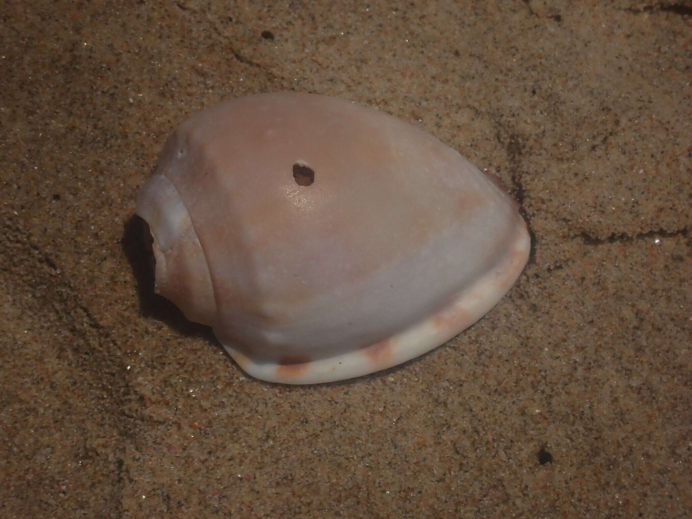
The seashell measures 4.4 cm across.
